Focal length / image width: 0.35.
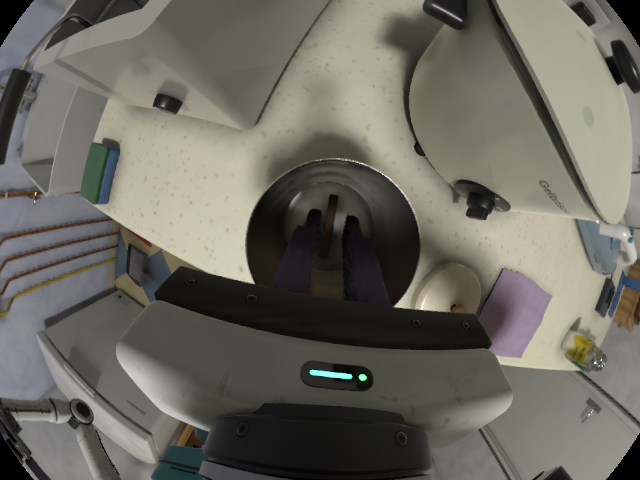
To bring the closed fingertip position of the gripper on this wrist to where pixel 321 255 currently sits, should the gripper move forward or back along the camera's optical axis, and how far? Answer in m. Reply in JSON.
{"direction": "forward", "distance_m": 0.044}

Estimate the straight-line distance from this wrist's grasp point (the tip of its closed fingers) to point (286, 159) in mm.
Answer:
102

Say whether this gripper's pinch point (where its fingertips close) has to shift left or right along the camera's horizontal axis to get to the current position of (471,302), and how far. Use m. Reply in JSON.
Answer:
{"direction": "right", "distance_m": 0.196}

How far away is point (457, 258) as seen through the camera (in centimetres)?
26.6

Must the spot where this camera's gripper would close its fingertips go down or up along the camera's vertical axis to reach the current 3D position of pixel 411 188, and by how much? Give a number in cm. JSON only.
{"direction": "up", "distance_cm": 4.8}

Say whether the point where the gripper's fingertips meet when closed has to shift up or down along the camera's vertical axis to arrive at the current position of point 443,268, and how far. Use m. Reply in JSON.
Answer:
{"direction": "down", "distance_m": 0.051}

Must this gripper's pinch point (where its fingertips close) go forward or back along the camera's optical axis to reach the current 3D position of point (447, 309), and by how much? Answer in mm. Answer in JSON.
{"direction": "forward", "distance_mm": 43}

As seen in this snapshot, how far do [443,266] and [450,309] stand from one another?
0.190 feet

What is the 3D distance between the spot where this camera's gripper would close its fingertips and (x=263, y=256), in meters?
0.075

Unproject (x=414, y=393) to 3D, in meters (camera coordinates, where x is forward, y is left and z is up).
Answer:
(0.046, -0.025, -0.040)

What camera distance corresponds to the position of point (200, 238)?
26.5 cm

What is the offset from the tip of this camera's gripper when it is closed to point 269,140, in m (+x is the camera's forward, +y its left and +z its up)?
(0.038, 0.071, 0.103)

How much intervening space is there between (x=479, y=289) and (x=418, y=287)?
95 millimetres

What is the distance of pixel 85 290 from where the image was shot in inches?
36.12

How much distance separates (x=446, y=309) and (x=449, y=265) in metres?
0.058

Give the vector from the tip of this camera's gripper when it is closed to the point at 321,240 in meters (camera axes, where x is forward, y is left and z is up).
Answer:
(0.051, 0.009, -0.015)

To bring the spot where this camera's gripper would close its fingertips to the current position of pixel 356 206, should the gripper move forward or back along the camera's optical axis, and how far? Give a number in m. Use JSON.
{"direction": "forward", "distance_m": 0.046}

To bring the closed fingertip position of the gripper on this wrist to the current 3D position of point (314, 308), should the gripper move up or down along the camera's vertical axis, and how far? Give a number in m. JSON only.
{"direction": "down", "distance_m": 0.038}

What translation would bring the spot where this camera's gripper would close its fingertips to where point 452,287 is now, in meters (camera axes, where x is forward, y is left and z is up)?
(0.040, -0.157, -0.075)

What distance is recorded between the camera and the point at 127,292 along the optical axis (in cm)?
124.0
